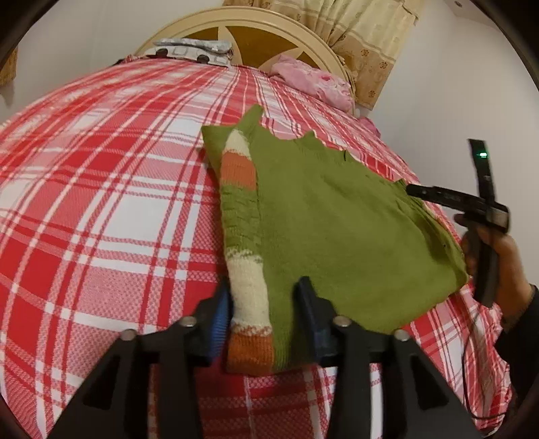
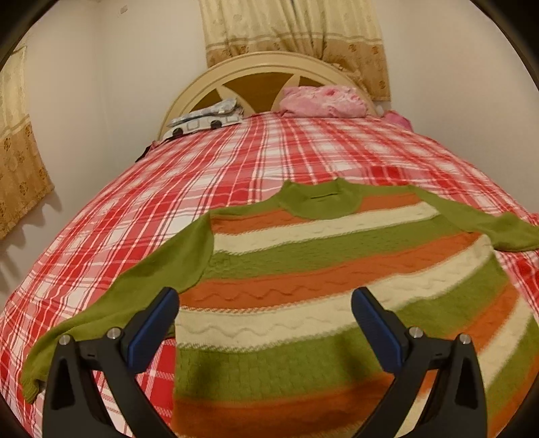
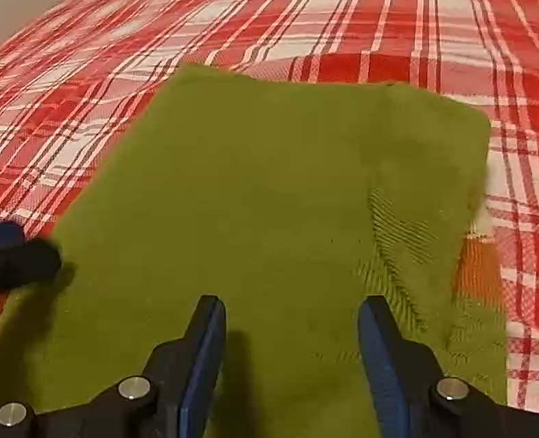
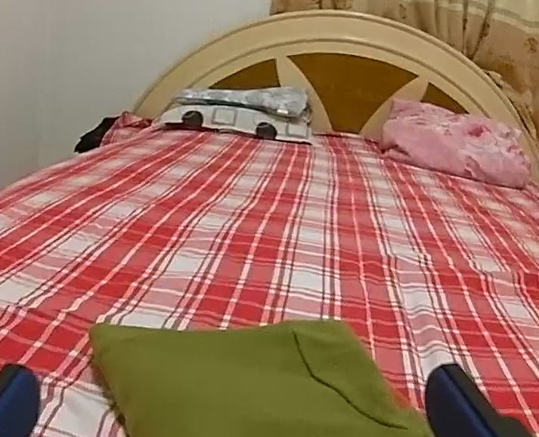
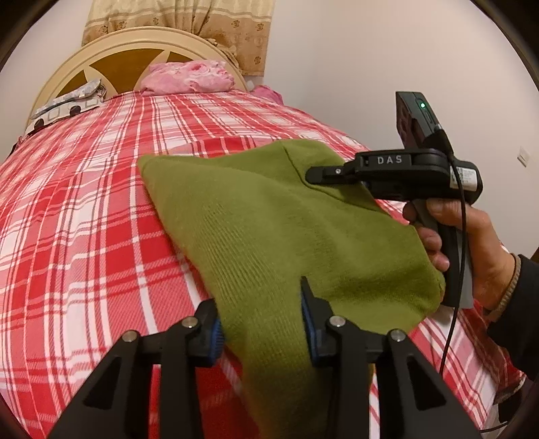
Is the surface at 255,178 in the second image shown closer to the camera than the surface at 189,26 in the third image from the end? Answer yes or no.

Yes

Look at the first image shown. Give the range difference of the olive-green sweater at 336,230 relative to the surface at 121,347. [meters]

0.115 m

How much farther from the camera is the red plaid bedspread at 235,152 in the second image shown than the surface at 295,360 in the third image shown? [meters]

0.504 m

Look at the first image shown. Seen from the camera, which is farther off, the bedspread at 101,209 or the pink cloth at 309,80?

The pink cloth

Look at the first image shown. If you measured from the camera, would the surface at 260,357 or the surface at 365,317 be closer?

The surface at 260,357

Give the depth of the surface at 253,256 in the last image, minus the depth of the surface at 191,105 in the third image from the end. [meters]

-0.155 m

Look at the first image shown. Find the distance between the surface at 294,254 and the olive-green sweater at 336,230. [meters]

0.056 m

